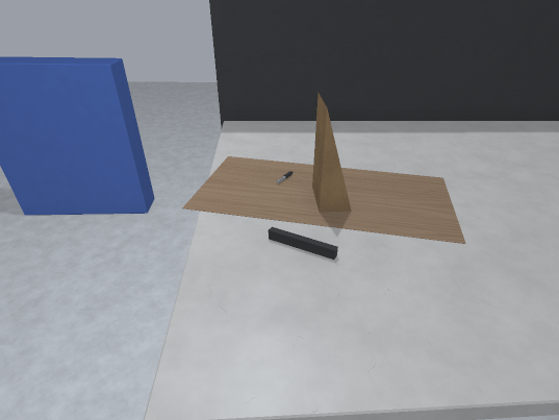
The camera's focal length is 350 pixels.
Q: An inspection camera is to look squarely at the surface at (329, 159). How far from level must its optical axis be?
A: 0°
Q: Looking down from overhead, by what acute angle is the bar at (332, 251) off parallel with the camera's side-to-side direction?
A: 28°
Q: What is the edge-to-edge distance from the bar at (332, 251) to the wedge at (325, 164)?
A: 0.109m
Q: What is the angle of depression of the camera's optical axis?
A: 31°
